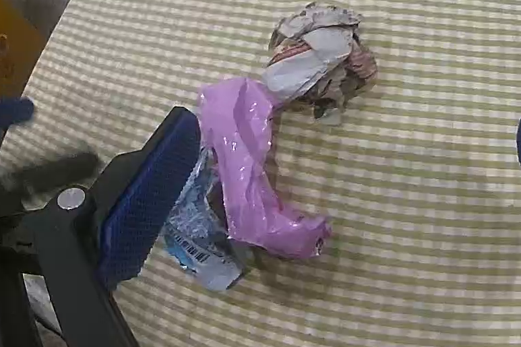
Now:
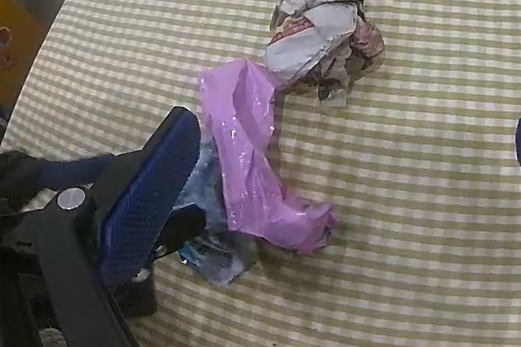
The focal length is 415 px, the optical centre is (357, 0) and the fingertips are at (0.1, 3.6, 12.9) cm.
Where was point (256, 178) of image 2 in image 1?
[255, 190]
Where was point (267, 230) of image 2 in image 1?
[266, 240]
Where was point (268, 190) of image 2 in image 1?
[266, 202]
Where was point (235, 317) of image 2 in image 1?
[232, 322]
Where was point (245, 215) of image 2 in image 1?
[245, 225]
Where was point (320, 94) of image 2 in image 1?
[315, 112]
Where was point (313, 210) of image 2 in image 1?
[308, 221]
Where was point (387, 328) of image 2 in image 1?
[379, 333]
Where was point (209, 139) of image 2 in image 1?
[208, 148]
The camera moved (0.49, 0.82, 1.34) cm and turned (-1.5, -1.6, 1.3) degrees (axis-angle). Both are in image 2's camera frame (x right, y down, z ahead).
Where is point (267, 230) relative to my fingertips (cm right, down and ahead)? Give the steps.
Same point in image 1: (266, 240)
Lens distortion: too large to triangulate
Depth by eye: about 17.1 cm
Right of the camera: about -4.2 cm
Down from the camera: about 10.9 cm
Offset = (right, down, depth) - fingertips = (-4.2, 10.9, 17.1) - (0.1, 3.6, 12.9) = (-4.3, 7.3, 4.2) cm
Between the fingers? no
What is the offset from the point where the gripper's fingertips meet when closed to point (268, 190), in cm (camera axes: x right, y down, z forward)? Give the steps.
Same point in image 1: (266, 202)
Lens distortion: large, but it mostly cancels out here
Without the rotation = (266, 202) rotated by (1.5, 1.6, -1.3) degrees = (284, 189)
Shift in x = 284 - 268 = 16 px
Pixels from centre = 284 - 357 = -73 px
Depth = (focal length * move right - pixels from centre * move ahead) / shift = (415 * 0.49 - (-73) * 1.34) / 16 = (203.35 - (-97.82)) / 16 = 301.17 / 16 = 18.8 cm
Right of the camera: about -4.5 cm
Down from the camera: about 9.4 cm
Offset = (right, down, depth) - fingertips = (-4.5, 9.4, 18.8) - (0.1, 3.6, 12.9) = (-4.6, 5.8, 5.9) cm
Between the fingers? no
